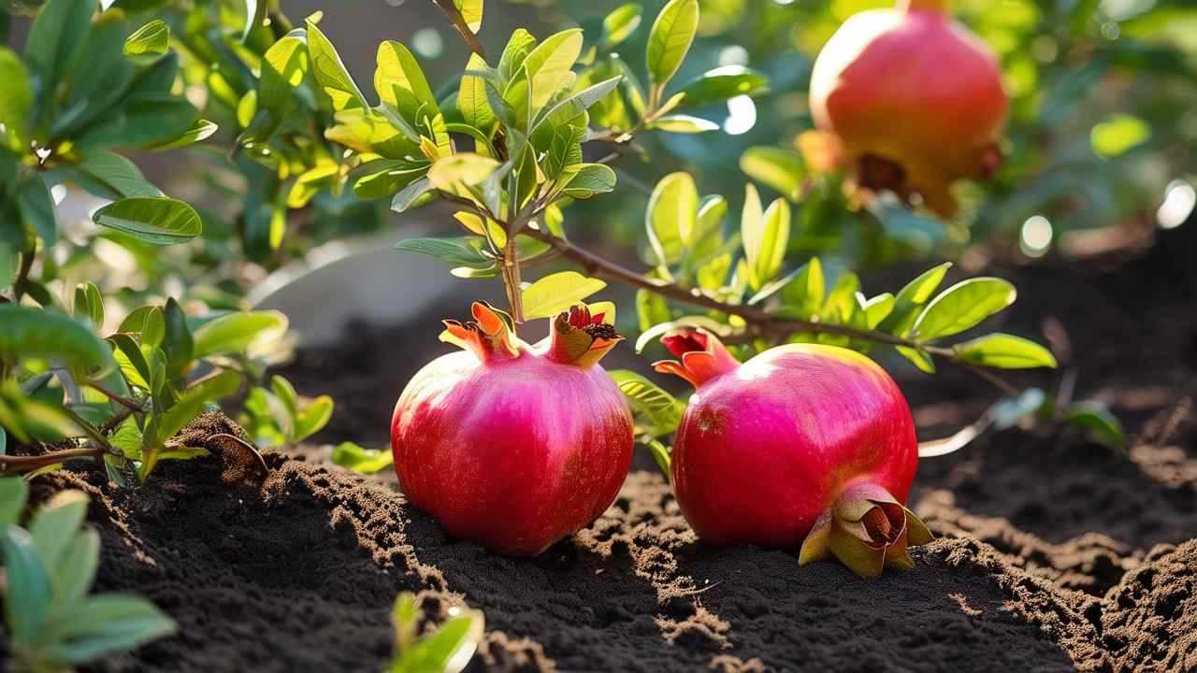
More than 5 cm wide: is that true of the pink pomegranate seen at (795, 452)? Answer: Yes.
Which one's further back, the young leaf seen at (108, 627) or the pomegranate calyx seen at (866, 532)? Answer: pomegranate calyx
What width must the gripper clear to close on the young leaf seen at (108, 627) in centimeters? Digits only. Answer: 1.5
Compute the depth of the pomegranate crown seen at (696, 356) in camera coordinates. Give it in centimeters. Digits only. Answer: 64.9
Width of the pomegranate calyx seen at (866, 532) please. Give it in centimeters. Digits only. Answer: 4.1
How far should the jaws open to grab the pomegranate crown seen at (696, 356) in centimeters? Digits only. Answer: 2.8
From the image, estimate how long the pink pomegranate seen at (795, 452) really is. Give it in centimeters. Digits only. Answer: 10.8
